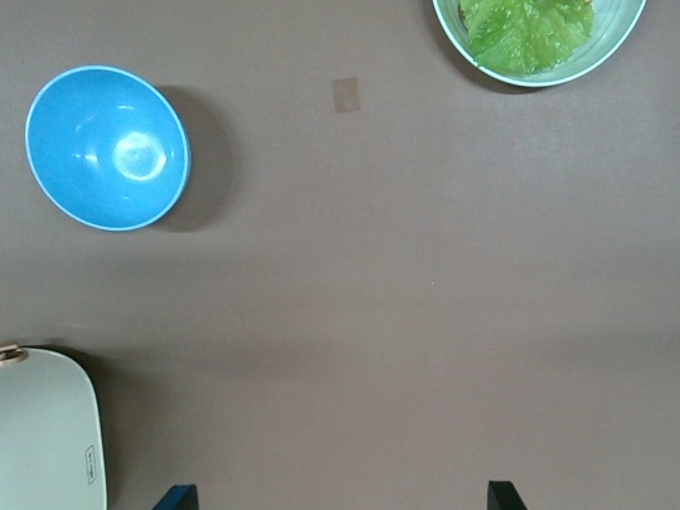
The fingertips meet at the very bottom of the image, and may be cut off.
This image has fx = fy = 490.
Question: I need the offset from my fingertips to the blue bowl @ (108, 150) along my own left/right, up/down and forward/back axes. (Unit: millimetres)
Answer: 245mm left, 185mm up, 312mm forward.

